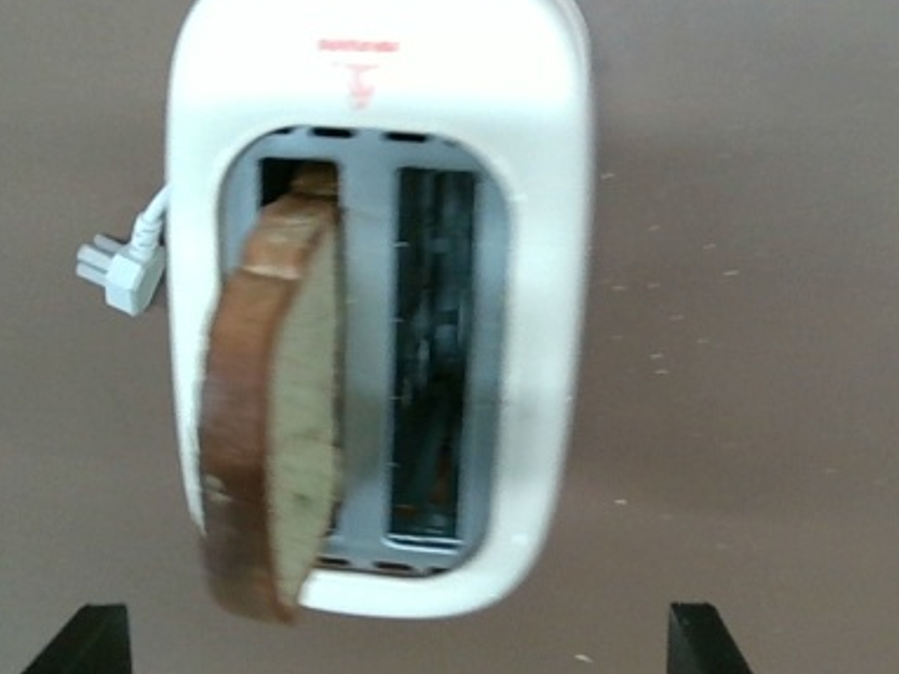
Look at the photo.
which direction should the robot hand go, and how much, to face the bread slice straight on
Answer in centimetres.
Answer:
left 3.5, then up 2.1
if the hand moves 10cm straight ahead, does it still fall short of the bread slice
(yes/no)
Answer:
No.
